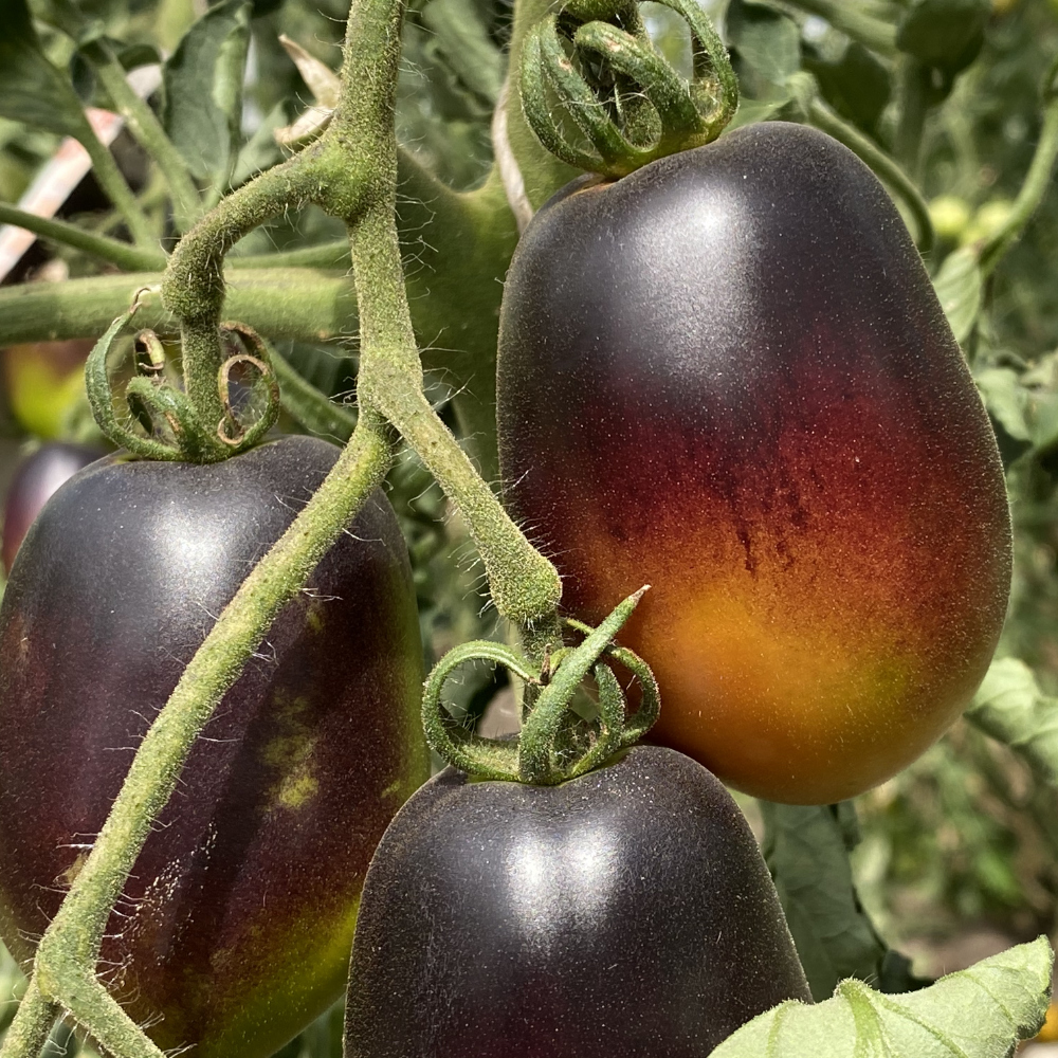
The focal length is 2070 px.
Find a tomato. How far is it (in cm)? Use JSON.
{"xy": [758, 456], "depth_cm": 22.3}
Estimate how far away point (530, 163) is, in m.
0.275
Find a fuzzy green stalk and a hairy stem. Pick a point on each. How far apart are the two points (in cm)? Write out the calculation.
Fuzzy green stalk: at (208, 274), depth ≈ 23.3 cm
Hairy stem: at (212, 686), depth ≈ 21.1 cm
Difference across the image ≈ 4.5 cm
Depth difference = 23.3 - 21.1 = 2.2 cm
Distance = √(difference across the image² + depth difference²) = √(4.5² + 2.2²) = 5.0 cm
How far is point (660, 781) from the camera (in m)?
0.214
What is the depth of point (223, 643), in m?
0.212
